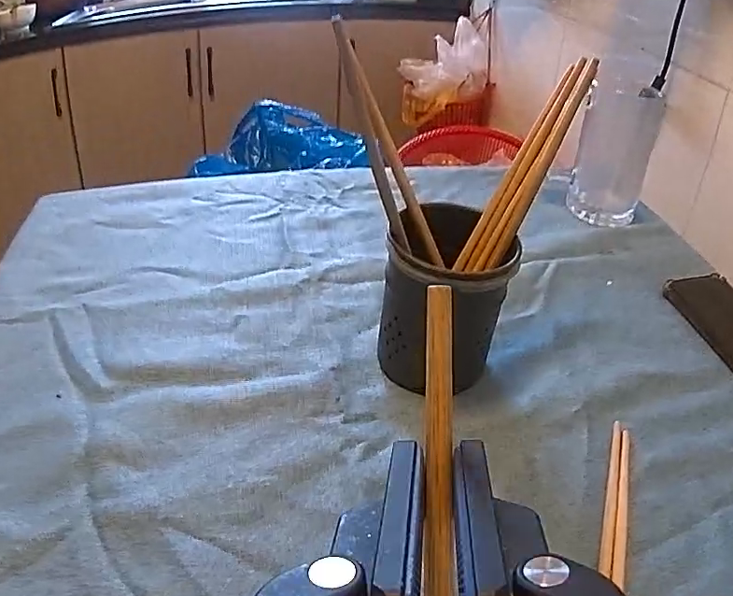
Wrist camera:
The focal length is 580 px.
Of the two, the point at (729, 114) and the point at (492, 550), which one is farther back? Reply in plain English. Looks like the point at (729, 114).
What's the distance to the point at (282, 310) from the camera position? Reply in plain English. It's 17.0 inches away.
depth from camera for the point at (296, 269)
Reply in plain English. The camera is 18.8 inches from the point at (296, 269).
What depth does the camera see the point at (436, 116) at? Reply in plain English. Around 50.2 inches.
